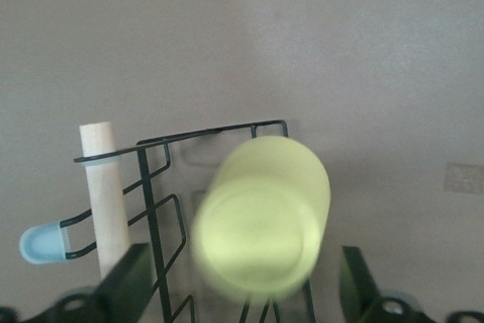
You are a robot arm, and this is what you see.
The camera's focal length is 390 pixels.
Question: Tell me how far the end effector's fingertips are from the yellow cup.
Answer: The yellow cup is located 19 millimetres from the end effector's fingertips.

